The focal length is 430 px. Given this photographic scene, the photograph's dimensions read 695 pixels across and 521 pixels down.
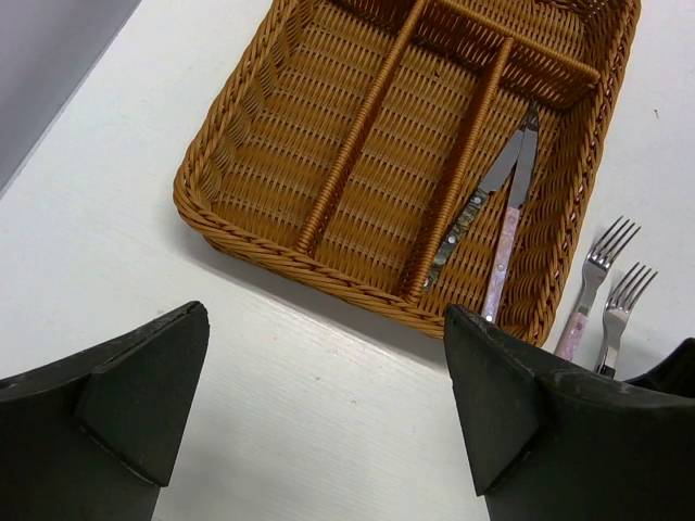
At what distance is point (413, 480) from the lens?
1.100 ft

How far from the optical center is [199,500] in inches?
12.31

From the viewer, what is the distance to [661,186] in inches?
16.72

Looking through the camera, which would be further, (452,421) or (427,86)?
(427,86)

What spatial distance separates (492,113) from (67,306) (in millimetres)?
410

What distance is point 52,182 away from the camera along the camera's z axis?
0.345 metres

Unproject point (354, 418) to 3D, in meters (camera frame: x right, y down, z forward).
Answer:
(0.012, 0.123, 0.339)

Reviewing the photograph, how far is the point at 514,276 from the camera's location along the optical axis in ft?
1.209

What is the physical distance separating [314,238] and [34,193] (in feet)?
0.761

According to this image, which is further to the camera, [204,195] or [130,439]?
[204,195]

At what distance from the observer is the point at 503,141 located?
40.4cm

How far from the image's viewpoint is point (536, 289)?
0.330 meters

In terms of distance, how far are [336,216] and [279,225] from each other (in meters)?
0.048

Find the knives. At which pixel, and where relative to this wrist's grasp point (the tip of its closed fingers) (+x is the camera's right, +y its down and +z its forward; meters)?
(522, 168), offset (0.176, -0.106, 0.245)

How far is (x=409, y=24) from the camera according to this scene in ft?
1.148

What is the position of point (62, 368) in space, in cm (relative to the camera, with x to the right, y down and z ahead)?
(-5.8, 2.2, 8.8)

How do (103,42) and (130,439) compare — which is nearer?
(130,439)

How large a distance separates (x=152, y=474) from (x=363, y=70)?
37.9 cm
